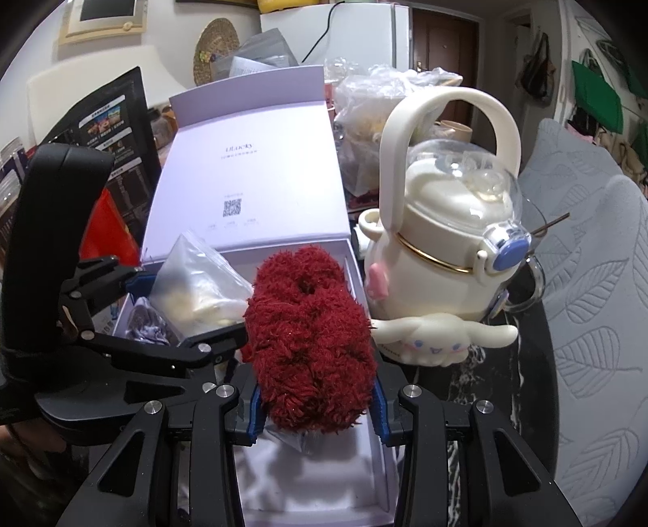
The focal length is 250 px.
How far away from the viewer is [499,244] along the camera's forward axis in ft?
0.289

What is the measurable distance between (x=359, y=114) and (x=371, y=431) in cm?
33.4

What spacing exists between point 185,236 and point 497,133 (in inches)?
8.58

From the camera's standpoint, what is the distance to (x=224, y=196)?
23.7cm

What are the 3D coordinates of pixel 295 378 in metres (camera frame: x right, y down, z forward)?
(-0.007, 0.031, 0.072)

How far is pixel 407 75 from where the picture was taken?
9.48 inches

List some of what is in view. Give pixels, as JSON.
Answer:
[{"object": "clear dome", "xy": [482, 181]}]

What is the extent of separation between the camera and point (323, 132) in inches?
10.28

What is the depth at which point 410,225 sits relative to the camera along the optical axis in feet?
0.372

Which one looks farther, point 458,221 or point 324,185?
point 324,185

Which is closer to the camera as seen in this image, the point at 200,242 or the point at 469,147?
the point at 469,147

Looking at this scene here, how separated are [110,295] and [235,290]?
0.089 meters

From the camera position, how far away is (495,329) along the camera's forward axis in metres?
0.114

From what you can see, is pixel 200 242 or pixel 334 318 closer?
pixel 334 318

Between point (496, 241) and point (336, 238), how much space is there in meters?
0.148

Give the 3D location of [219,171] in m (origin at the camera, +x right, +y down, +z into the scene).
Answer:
(-0.112, -0.119, 0.248)

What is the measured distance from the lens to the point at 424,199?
10.5 centimetres

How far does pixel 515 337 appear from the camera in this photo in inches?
4.31
